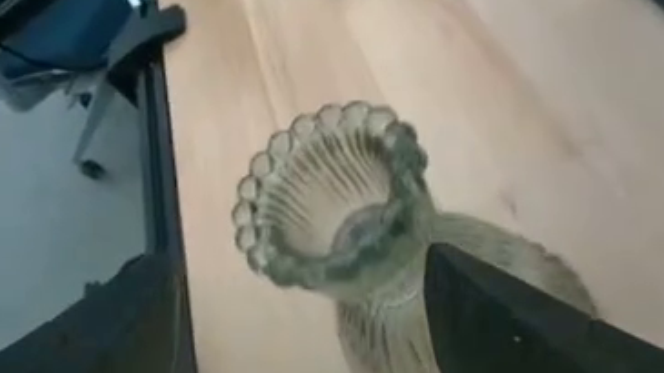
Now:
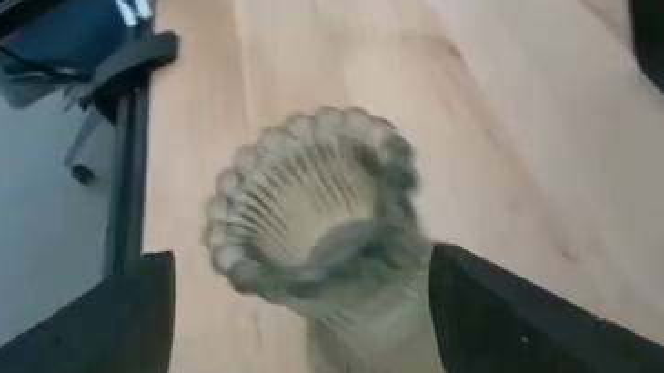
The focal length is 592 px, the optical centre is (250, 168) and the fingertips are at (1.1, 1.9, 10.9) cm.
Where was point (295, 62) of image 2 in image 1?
[299, 18]
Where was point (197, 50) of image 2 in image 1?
[203, 19]
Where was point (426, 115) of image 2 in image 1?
[430, 50]
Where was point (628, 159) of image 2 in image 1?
[621, 60]
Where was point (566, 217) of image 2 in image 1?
[569, 118]
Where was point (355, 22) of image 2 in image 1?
out of view
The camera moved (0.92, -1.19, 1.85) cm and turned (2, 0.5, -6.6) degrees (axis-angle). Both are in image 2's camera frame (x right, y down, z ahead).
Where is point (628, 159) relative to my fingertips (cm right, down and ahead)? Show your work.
Same point in image 1: (621, 60)
Lens distortion: small
Without the rotation = (621, 60) rotated by (-2, -0.5, 6.6) degrees = (621, 124)
Disparity in y = 124 − 159 = -35 px
Pixels from centre = 124 − 168 = -44 px
Depth = (focal length × move down − pixels from centre × move ahead) / disparity = (592 × (-1.19) − (-44) × 1.85) / (-35) = (-704.48 − (-81.4)) / (-35) = -623.08 / (-35) = 17.8 cm
Right of the camera = (x − centre x) × depth / focal length = (628 − 250) × 17.8 / 592 = 11.4 cm
Down from the camera = (y − centre y) × depth / focal length = (159 − 168) × 17.8 / 592 = -0.3 cm
From the fingertips = (right, down, depth) − fingertips = (11.4, -0.3, 17.8) − (1.1, 1.9, 10.9) = (10.3, -2.2, 6.9) cm
Between the fingers? no
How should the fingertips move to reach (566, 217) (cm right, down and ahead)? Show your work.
Same point in image 1: (569, 118)
Lens distortion: small
Without the rotation = (569, 118) rotated by (-2, -0.5, 6.6) degrees = (564, 175)
Disparity in y = 175 − 217 = -42 px
Pixels from centre = 175 − 168 = 7 px
Depth = (focal length × move down − pixels from centre × move ahead) / disparity = (592 × (-1.19) − 7 × 1.85) / (-42) = (-704.48 − 12.95) / (-42) = -717.43 / (-42) = 17.1 cm
Right of the camera = (x − centre x) × depth / focal length = (566 − 250) × 17.1 / 592 = 9.1 cm
Down from the camera = (y − centre y) × depth / focal length = (217 − 168) × 17.1 / 592 = 1.4 cm
From the fingertips = (right, down, depth) − fingertips = (9.1, 1.4, 17.1) − (1.1, 1.9, 10.9) = (8.0, -0.5, 6.2) cm
Between the fingers? no
